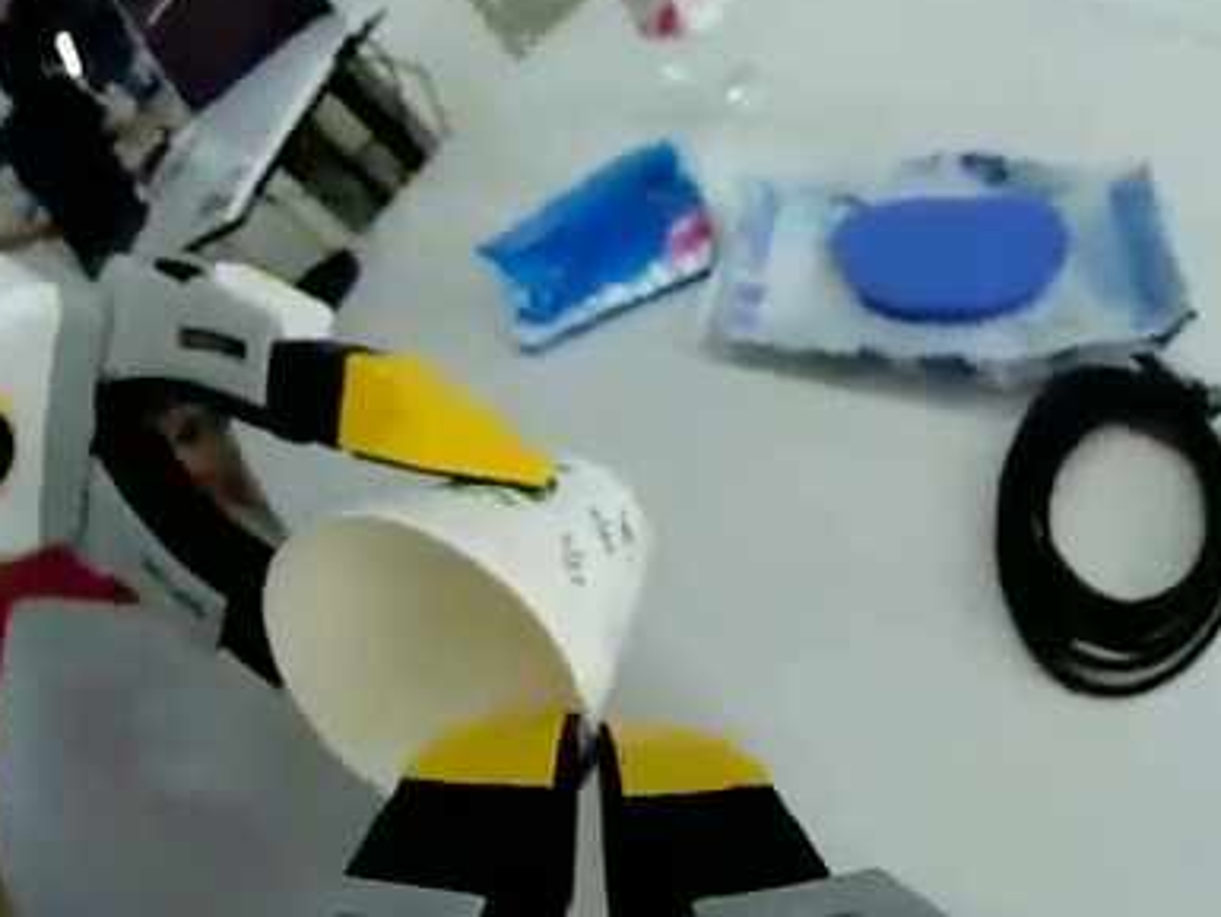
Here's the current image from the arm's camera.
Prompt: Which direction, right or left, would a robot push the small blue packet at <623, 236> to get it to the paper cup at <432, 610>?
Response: left

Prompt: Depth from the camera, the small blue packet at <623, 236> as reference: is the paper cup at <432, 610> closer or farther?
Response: closer

